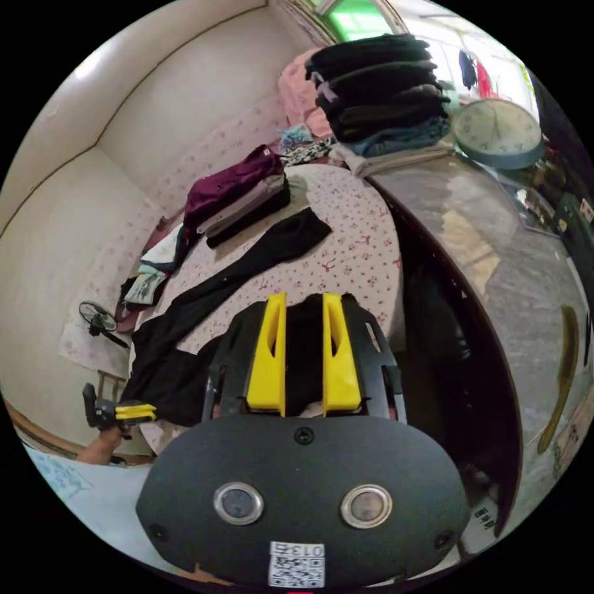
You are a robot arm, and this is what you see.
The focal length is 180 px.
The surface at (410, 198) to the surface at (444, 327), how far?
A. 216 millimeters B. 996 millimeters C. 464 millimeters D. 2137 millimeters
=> C.
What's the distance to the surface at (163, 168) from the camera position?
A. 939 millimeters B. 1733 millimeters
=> B.
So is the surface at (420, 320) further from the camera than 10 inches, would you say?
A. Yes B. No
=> A.
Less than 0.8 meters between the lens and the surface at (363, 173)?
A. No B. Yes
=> B.
